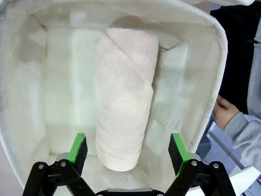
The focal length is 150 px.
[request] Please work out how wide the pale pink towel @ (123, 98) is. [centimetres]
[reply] 6.8
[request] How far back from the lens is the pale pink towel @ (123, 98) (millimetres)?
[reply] 170
